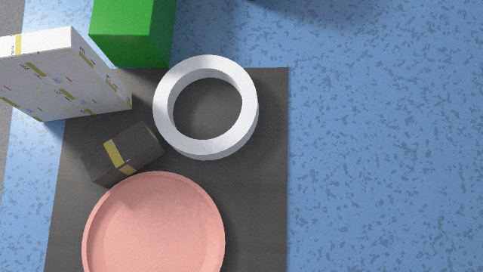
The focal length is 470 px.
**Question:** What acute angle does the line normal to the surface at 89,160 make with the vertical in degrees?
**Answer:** 0°

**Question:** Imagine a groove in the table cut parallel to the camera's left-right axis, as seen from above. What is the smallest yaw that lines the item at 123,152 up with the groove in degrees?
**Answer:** 32°

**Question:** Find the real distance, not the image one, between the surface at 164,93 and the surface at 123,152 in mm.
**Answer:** 74 mm

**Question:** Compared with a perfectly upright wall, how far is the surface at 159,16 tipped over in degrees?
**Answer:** 0°

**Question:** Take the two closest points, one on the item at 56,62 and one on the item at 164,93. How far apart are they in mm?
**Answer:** 29 mm

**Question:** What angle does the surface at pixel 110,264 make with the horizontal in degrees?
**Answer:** 0°

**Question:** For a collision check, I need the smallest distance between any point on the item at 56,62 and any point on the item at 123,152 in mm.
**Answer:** 33 mm

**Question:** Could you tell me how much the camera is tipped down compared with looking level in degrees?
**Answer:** 73°

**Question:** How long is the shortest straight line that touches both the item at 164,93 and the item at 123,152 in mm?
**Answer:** 8 mm

